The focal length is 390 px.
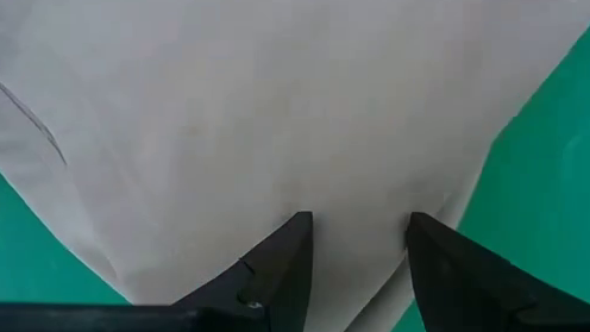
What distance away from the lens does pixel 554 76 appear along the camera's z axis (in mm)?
127

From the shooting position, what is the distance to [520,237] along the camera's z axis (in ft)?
0.439

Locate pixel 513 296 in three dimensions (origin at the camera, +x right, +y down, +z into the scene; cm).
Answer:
(3.5, 2.1, 5.9)

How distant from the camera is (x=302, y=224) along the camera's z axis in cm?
9.5

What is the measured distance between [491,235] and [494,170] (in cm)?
2.3

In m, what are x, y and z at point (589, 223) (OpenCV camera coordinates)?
(0.102, 0.020, 0.128)

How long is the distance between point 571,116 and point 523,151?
0.021 metres

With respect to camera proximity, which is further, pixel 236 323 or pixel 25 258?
pixel 25 258

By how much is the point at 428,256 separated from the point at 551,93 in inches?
3.36

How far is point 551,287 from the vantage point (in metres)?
0.062

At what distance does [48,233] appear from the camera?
0.611 ft

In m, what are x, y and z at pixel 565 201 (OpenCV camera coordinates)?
(0.095, 0.013, 0.129)

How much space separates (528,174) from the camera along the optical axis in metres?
0.131

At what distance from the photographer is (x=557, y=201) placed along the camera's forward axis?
13.0 cm

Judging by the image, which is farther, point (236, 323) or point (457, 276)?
point (457, 276)

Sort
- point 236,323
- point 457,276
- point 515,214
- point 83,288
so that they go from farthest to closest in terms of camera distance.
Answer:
point 83,288 → point 515,214 → point 457,276 → point 236,323

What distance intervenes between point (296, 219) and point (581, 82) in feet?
0.358

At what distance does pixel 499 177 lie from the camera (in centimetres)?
13.2

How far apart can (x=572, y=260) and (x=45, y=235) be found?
22.2cm

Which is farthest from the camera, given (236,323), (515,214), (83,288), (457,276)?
(83,288)

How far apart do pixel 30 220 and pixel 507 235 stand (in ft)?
0.690

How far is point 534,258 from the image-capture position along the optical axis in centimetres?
13.3

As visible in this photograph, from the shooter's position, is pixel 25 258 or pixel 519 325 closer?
pixel 519 325
